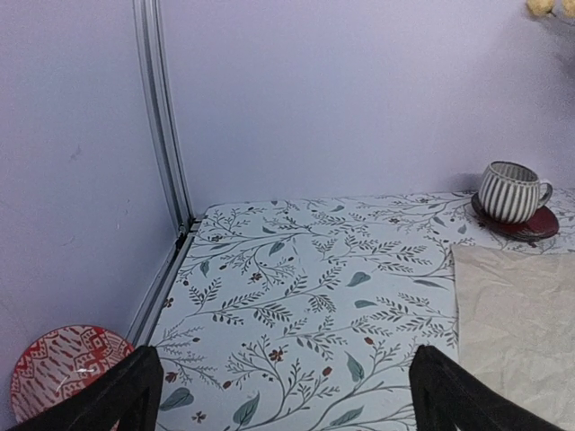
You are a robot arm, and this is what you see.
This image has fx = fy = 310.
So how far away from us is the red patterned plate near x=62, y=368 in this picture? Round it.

Close to 0.20 m.

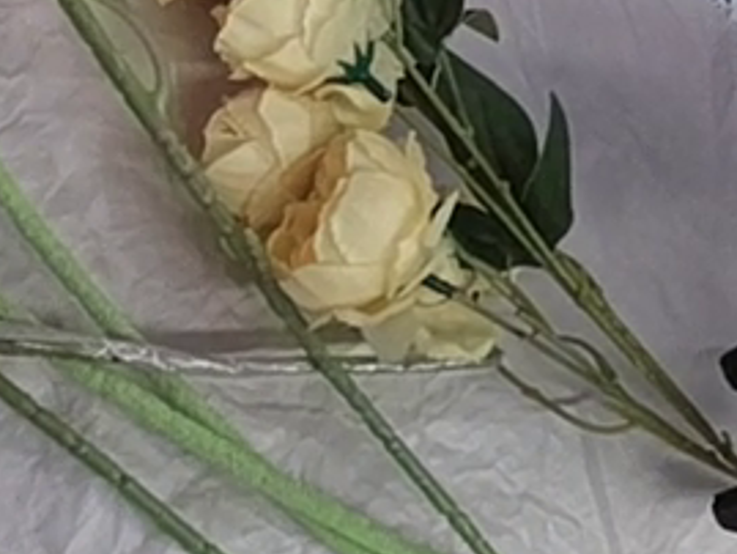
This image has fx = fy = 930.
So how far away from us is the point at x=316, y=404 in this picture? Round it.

Close to 0.26 m.

